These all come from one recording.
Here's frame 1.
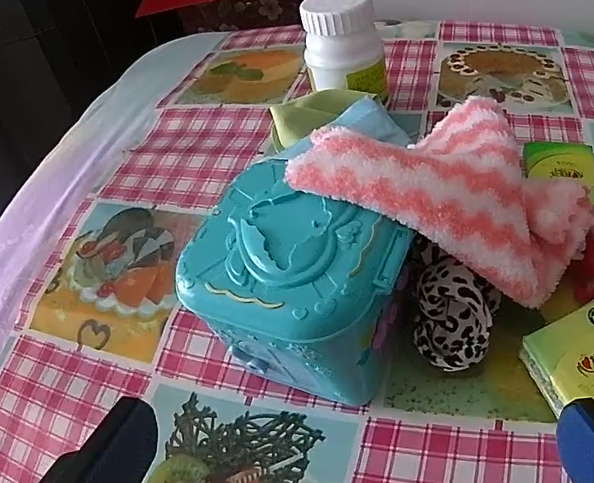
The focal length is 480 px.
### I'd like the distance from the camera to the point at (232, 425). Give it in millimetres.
222 mm, roughly.

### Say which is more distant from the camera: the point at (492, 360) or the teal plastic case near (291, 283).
The farther one is the point at (492, 360).

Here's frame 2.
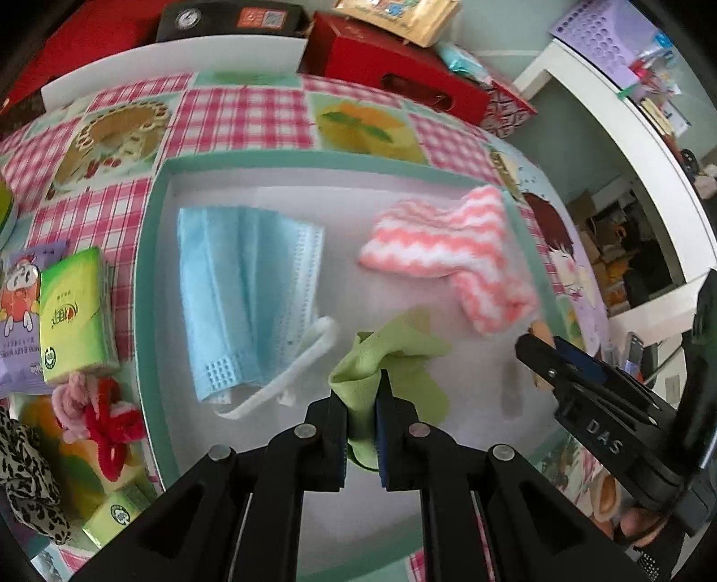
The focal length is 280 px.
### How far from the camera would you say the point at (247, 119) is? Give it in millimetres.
Roughly 177 mm from the viewpoint.

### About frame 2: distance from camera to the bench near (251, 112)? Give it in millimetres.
I'd say 181 mm.

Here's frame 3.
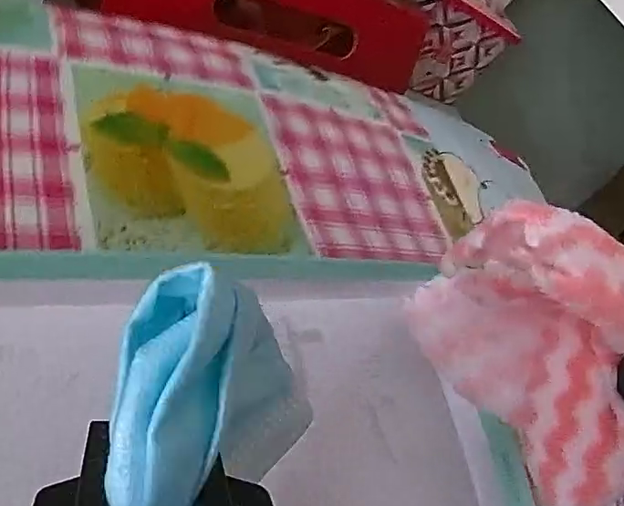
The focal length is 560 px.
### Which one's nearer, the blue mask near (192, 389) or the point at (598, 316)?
Should be the blue mask near (192, 389).

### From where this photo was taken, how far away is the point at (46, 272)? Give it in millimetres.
Its depth is about 170 mm.

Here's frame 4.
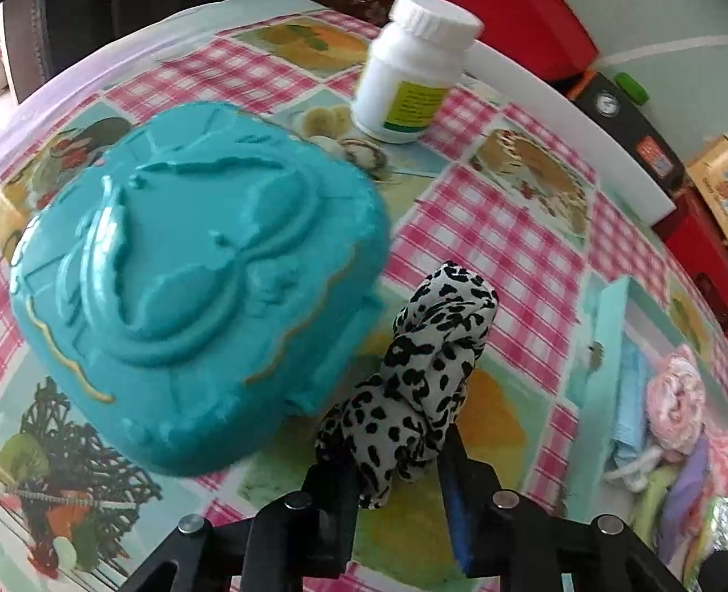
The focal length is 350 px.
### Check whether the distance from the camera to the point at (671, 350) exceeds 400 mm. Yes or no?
no

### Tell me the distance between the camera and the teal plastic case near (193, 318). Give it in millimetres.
That's 53 mm.

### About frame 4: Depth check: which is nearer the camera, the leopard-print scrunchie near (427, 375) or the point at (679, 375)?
Should be the leopard-print scrunchie near (427, 375).

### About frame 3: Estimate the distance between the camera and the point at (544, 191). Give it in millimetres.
The depth is 1486 mm.

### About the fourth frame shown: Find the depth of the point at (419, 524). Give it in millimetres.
It's roughly 121 mm from the lens.

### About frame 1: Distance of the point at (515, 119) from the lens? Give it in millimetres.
I'd say 328 mm.

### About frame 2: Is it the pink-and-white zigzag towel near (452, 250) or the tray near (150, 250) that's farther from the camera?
That's the pink-and-white zigzag towel.

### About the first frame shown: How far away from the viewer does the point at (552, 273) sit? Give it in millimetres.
Around 191 mm.

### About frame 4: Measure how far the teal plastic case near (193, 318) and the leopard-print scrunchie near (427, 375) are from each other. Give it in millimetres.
My estimate is 65 mm.

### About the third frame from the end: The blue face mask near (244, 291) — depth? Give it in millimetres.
Around 109 mm.

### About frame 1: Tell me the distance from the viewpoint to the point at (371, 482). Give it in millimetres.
It's roughly 185 mm from the lens.

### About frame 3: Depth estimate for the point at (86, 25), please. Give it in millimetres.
It's 284 mm away.

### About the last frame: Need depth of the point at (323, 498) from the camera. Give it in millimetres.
It's about 76 mm away.

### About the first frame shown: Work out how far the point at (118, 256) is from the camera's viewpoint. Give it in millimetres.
Roughly 316 mm.

